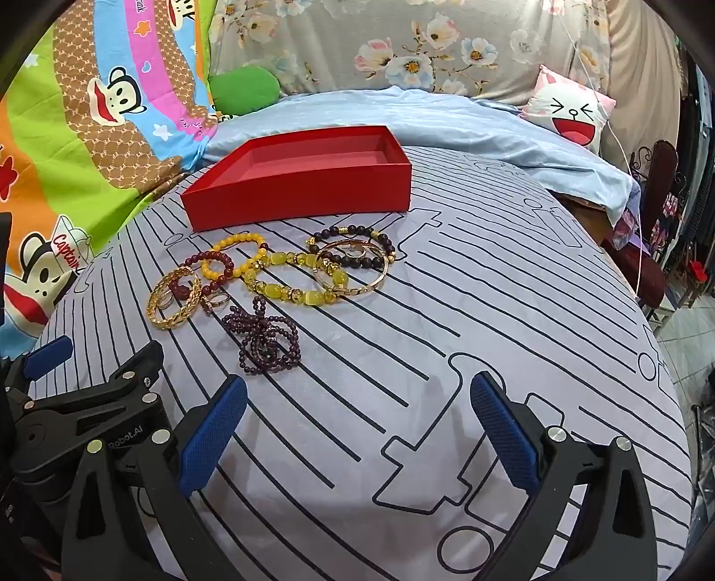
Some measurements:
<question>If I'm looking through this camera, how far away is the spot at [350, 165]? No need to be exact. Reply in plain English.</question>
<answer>It's about 38 centimetres away.</answer>
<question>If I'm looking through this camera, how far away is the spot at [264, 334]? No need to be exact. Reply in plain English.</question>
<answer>It's about 16 centimetres away.</answer>
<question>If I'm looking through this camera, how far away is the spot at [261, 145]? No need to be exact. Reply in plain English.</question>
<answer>It's about 40 centimetres away.</answer>
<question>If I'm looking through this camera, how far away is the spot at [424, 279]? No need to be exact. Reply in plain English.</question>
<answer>It's about 20 centimetres away.</answer>
